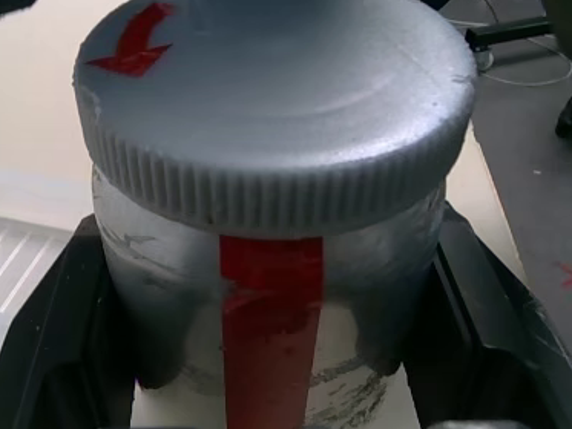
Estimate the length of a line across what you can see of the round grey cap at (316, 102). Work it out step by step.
Real size ~ 4.8 cm
Opposite edges: (78, 102), (473, 102)
Size in pixels = 473 - 78 = 395 px
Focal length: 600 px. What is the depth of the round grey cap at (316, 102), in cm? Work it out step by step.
Distance = focal length * real size / size in pixels = 600 * 4.8 / 395 = 7.3 cm
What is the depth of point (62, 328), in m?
0.09
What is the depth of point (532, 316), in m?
0.08
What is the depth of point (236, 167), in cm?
6.5
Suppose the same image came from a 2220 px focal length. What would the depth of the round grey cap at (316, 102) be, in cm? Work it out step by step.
Distance = focal length * real size / size in pixels = 2220 * 4.8 / 395 = 27.0 cm
